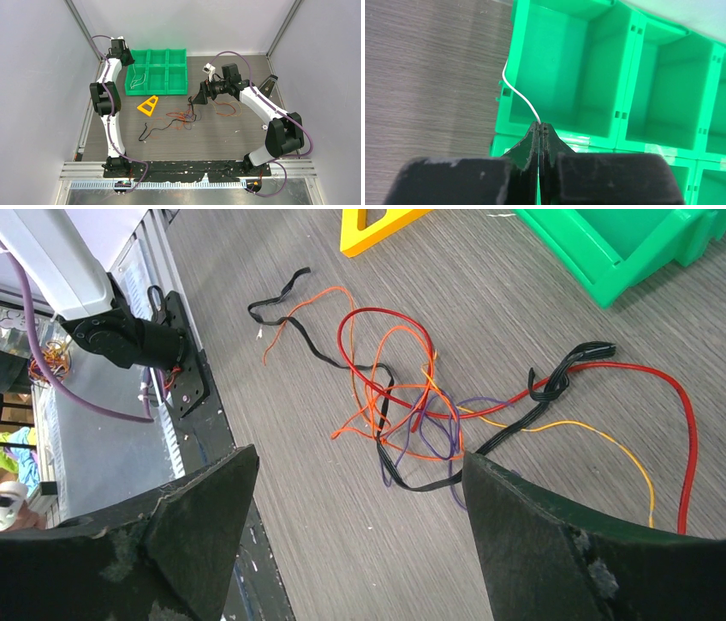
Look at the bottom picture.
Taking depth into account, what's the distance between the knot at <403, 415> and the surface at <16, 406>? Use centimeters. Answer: 302.7
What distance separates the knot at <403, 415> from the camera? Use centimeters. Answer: 33.7
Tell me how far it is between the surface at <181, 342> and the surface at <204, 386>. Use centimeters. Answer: 8.0
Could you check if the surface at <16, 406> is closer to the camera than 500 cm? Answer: Yep
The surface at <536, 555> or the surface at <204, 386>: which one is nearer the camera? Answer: surface at <536, 555>
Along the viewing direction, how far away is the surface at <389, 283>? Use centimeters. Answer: 36.0
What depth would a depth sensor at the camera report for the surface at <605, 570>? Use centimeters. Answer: 6.3
